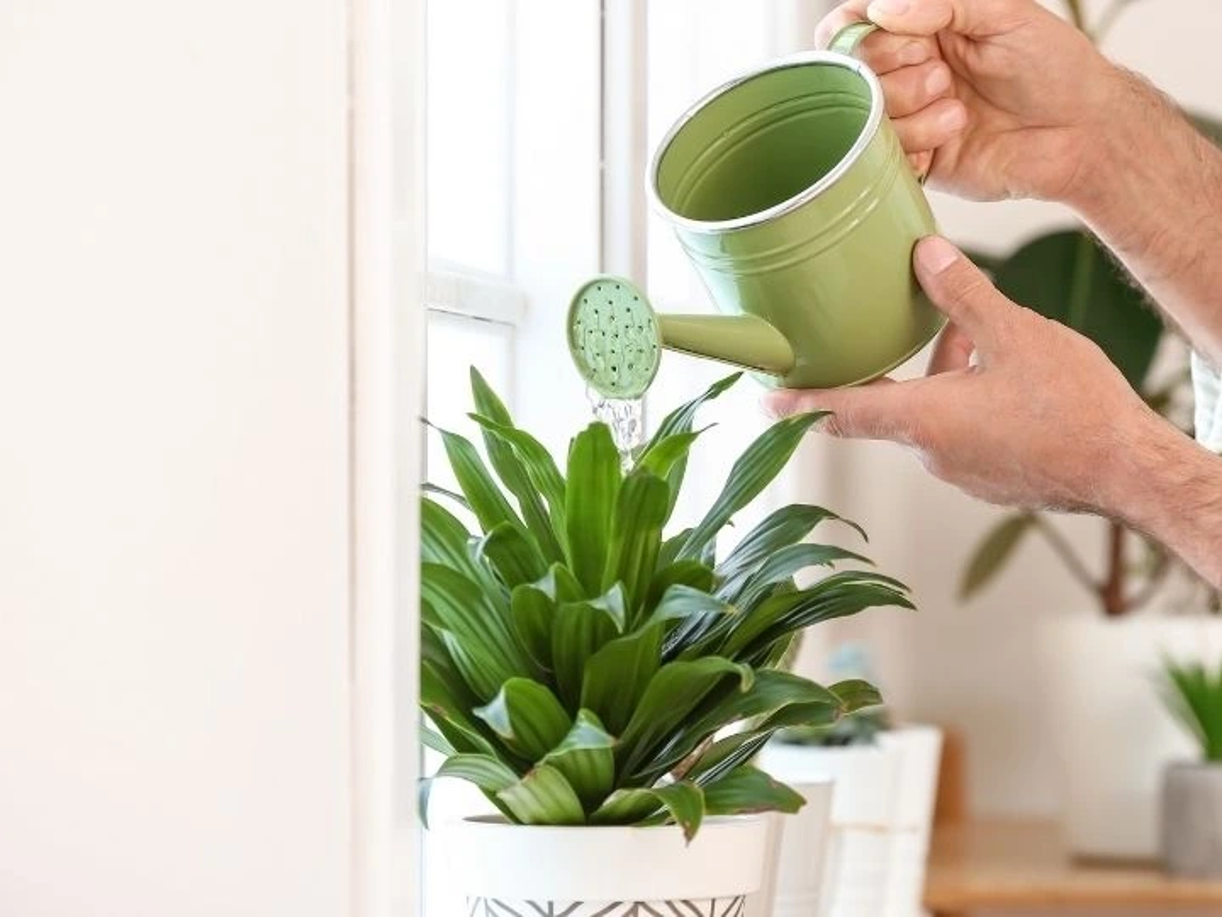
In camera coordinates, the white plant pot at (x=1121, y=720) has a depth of 2.35 m.
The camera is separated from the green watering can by 1.09 m.
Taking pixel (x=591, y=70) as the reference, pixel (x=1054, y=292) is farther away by 0.88 m.
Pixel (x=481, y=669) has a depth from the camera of 1.06 m.
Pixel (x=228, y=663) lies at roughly 0.90 m from the camera.
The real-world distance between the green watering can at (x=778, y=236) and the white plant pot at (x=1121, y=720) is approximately 1.32 m.
